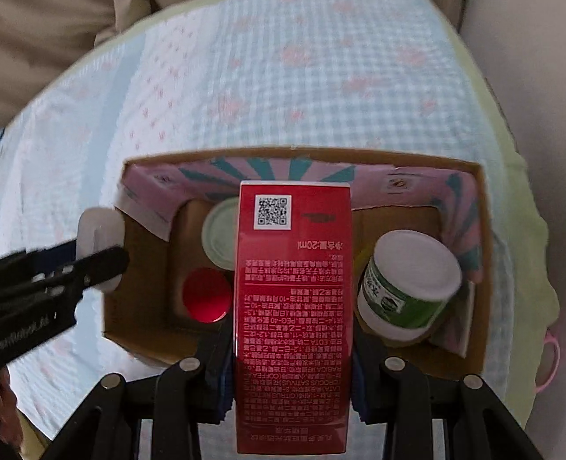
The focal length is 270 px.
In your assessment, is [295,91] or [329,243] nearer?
[329,243]

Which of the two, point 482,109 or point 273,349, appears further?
point 482,109

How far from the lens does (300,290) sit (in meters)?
0.079

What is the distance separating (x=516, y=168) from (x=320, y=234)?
318 mm

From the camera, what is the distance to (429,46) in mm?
270

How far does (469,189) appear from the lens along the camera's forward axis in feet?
0.525

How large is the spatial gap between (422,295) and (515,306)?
16.0 centimetres

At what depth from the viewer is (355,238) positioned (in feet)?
0.790

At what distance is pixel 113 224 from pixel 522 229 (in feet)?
1.274

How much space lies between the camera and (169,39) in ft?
1.273

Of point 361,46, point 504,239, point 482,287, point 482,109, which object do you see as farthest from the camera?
point 361,46

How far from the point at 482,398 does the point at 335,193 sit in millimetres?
76

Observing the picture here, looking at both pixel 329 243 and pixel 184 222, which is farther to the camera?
pixel 184 222

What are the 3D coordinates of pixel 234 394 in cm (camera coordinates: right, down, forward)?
(-1.6, 5.2, 7.3)

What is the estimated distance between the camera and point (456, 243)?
0.184 meters

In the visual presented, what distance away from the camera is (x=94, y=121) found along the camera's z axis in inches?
15.49

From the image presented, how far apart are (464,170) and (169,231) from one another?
0.932ft

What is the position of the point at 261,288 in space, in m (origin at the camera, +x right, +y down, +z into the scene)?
(-0.007, 0.018, 0.080)

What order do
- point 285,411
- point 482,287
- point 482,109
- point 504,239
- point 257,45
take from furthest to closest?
1. point 257,45
2. point 482,109
3. point 504,239
4. point 482,287
5. point 285,411

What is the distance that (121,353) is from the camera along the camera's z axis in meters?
0.283

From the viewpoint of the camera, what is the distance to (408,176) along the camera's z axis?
18.0 centimetres

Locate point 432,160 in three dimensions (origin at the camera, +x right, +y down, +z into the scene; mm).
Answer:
(102, -49, 161)

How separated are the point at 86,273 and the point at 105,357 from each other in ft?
0.878
